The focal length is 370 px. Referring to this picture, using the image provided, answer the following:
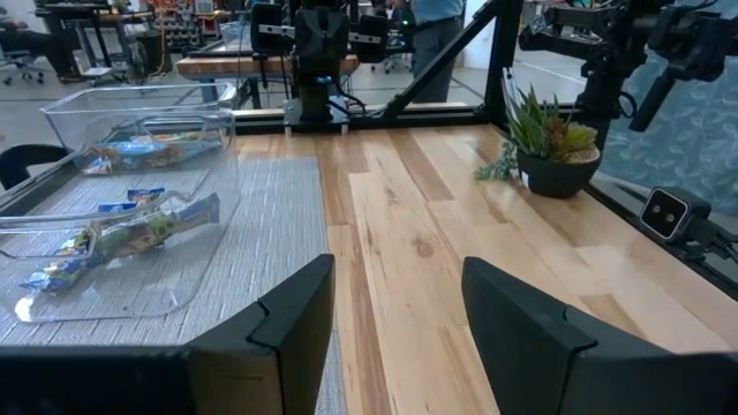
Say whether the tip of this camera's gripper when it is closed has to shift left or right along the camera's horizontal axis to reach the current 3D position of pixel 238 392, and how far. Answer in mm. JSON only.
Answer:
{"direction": "left", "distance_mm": 26}

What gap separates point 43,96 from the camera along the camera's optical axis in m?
4.130

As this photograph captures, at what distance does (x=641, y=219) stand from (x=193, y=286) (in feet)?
1.607

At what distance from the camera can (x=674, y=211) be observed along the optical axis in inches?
15.24

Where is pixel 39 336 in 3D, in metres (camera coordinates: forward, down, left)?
(0.297, 0.100, 0.266)

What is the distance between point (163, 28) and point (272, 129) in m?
4.769

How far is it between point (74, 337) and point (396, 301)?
0.263 meters

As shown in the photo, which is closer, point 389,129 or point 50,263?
point 50,263

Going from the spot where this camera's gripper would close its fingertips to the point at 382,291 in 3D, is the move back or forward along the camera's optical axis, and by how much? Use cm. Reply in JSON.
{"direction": "forward", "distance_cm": 23.4}

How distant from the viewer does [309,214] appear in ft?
1.520

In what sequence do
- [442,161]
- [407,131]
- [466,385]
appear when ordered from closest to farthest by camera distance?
[466,385]
[442,161]
[407,131]

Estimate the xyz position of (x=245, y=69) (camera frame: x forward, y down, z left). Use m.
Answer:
(1.698, -0.646, 0.579)

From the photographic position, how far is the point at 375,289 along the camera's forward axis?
0.345 m

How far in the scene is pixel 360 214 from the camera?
1.519ft

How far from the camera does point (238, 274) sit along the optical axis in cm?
36.3

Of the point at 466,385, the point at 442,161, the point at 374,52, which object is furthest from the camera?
the point at 442,161

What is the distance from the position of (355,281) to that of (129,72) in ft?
17.727

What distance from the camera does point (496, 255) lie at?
1.275 ft

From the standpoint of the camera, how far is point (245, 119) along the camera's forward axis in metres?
0.770

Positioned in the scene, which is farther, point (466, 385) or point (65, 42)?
point (65, 42)

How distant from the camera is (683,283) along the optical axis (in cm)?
35.2

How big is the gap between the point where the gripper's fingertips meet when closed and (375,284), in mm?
247

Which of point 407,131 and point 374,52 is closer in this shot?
point 374,52

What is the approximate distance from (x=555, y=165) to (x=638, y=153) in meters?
1.957

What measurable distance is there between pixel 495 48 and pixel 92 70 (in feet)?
17.563

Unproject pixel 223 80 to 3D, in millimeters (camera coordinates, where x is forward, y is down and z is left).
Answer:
(1770, -625, 708)

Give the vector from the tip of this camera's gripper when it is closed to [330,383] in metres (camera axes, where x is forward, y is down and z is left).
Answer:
(0.152, 0.102, 0.039)
